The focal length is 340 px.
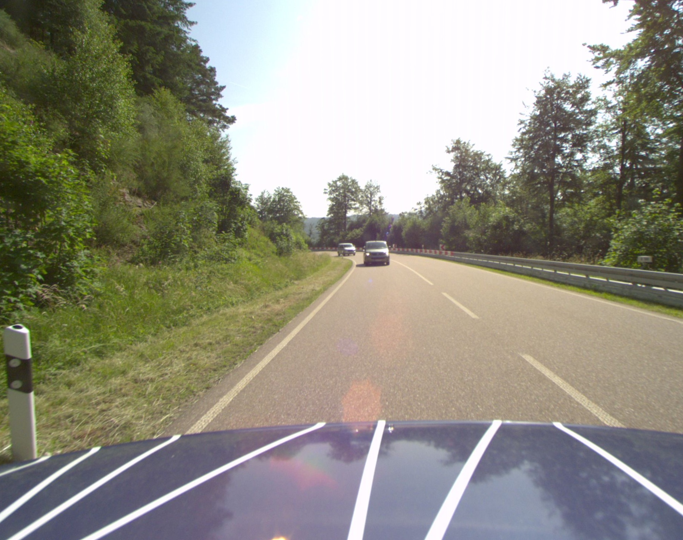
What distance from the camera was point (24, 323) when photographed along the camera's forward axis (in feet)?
19.6

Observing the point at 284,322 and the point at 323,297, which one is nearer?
the point at 284,322

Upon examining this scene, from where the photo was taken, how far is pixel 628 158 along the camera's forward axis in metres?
31.0

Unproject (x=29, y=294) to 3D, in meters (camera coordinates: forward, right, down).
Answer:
(5.88, -4.67, 0.36)

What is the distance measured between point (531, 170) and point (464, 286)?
91.6 ft

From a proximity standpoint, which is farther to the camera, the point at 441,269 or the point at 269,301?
the point at 441,269

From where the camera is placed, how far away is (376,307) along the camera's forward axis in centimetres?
925

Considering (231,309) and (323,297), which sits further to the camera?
(323,297)

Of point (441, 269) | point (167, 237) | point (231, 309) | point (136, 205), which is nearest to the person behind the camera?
point (231, 309)

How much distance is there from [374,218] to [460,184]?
22.8 meters

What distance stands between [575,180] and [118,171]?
39127 millimetres

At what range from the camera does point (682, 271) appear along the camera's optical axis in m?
10.9

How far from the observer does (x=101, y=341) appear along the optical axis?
5.87 meters

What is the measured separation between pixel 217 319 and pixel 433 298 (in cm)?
598

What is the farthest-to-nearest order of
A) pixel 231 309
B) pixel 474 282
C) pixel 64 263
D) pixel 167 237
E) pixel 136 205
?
pixel 474 282 → pixel 136 205 → pixel 167 237 → pixel 231 309 → pixel 64 263

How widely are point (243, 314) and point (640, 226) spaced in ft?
41.0

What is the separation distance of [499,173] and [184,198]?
46384mm

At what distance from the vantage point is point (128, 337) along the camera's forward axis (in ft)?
22.1

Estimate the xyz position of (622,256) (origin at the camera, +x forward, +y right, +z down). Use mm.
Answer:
(10444, 9511, -433)

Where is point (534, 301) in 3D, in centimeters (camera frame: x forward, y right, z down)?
(869, 522, 87)

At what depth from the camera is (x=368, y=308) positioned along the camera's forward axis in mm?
9124

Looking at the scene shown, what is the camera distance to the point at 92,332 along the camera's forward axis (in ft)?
20.9

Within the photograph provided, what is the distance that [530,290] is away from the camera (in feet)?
35.2
